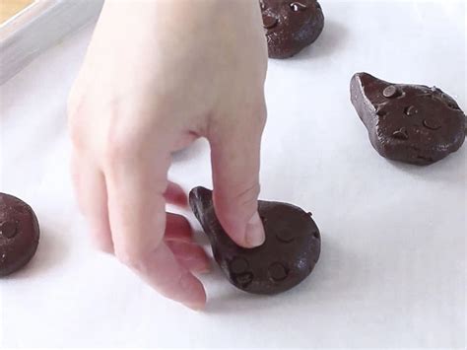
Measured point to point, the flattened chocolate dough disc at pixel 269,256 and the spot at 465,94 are 16.2 centimetres apart.
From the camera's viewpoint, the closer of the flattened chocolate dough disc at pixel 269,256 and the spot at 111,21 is the spot at 111,21.
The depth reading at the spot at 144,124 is 40.8 centimetres.
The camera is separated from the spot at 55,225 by 55.2 centimetres.
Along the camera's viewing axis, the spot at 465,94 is 60.0 centimetres out.
